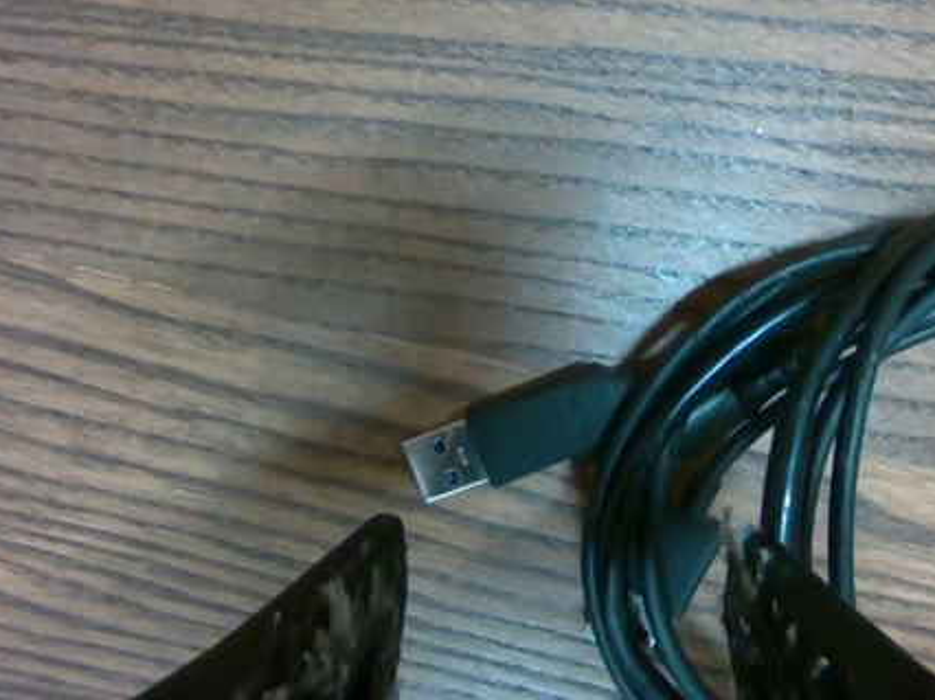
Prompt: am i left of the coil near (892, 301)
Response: yes

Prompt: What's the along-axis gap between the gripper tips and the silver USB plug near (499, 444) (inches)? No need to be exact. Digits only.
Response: 1

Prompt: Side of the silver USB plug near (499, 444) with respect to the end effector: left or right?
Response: left

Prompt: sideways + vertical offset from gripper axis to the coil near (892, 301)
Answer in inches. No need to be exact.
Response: 2 to the right; 1 up

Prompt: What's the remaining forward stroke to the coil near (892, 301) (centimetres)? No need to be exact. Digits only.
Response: 3

